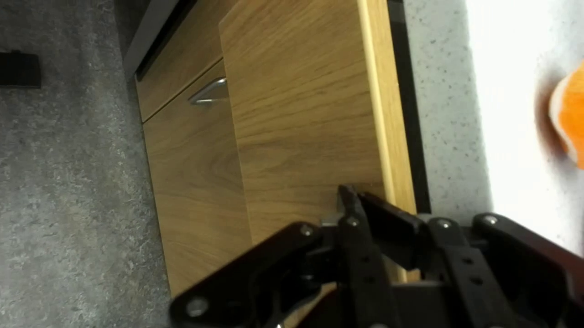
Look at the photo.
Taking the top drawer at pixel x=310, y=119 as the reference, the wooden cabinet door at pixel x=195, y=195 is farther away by 364 mm.
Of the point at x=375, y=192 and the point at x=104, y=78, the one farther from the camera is the point at x=104, y=78.
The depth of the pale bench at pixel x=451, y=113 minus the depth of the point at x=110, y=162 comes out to -730 mm.
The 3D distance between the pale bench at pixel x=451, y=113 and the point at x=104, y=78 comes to 956 mm.
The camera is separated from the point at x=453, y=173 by 145 mm.
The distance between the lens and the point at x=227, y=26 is 238 mm.
